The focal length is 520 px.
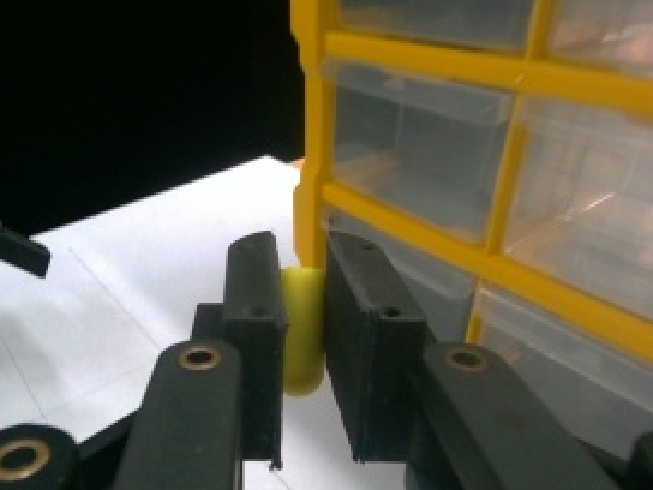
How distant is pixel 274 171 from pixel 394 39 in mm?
392

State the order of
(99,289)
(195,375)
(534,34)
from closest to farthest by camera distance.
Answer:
(195,375), (534,34), (99,289)

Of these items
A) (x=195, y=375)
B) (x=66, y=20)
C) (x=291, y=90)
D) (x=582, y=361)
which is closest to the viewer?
(x=195, y=375)

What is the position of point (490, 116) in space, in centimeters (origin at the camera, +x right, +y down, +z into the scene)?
(7.1, -5.6, 24.2)

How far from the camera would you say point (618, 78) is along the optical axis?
8.18 inches

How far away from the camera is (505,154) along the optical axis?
9.83 inches

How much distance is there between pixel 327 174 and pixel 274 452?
0.28 meters

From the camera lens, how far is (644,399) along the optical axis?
0.787 feet

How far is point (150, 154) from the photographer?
3.767ft

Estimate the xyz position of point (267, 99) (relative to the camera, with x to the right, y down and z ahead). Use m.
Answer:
(-0.150, -0.364, 1.304)

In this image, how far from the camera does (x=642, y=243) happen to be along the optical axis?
227 millimetres

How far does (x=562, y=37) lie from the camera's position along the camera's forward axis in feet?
0.73

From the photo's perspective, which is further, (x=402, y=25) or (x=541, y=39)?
(x=402, y=25)

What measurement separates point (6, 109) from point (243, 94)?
536 mm

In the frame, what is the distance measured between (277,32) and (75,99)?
0.50 meters

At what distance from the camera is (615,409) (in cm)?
26.3

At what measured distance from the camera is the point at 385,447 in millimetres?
82

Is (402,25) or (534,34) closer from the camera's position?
(534,34)

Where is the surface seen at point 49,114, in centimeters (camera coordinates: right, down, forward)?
(-55.1, -26.2, 97.5)

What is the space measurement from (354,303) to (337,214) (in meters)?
0.27

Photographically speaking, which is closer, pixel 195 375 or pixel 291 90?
pixel 195 375

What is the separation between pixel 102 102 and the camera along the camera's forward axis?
3.395ft

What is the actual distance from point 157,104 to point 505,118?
1.02 metres
